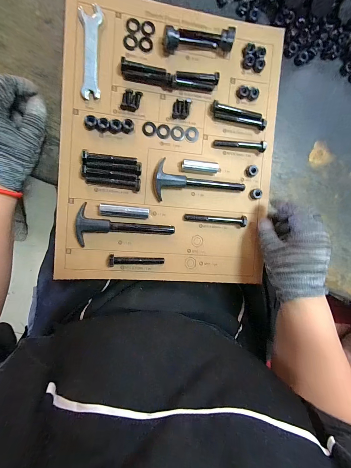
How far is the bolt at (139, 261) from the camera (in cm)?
30.8
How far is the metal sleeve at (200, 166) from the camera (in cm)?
31.5
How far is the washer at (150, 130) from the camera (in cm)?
30.6
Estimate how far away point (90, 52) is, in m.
0.284
